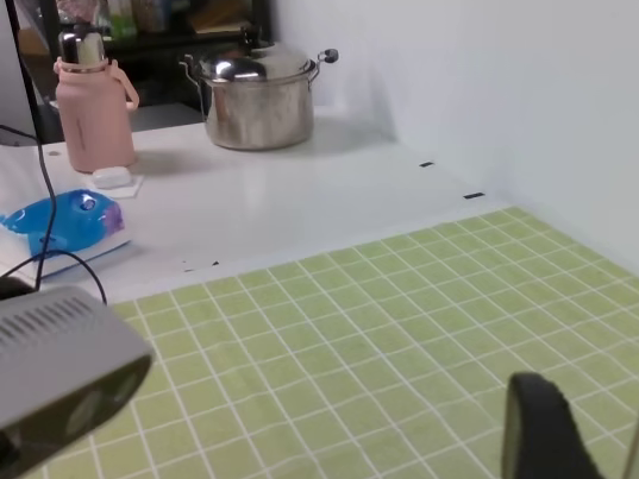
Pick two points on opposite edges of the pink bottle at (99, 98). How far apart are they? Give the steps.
True size ≈ 12.4 cm
Edge pixels: (58, 105), (136, 93)
Size in the image = √((136 − 58)² + (105 − 93)²) = 79 px
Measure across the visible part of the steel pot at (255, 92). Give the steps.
True size ≈ 17.3 cm
Edge pixels: (259, 49), (265, 148)
Size in the image = √((265 − 259)² + (148 − 49)²) = 99 px
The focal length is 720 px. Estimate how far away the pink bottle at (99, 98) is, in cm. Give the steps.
Distance = focal length × true size / size in the image = 720 × 12.4 / 79 = 113.0 cm
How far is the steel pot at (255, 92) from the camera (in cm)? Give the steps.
Distance = focal length × true size / size in the image = 720 × 17.3 / 99 = 125.8 cm
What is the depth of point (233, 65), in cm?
123.4
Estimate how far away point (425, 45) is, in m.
1.16
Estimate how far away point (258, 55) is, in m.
1.26
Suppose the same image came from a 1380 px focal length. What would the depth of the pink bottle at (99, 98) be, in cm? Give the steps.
Distance = focal length × true size / size in the image = 1380 × 12.4 / 79 = 216.6 cm
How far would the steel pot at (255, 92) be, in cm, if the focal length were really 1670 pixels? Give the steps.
Distance = focal length × true size / size in the image = 1670 × 17.3 / 99 = 291.8 cm
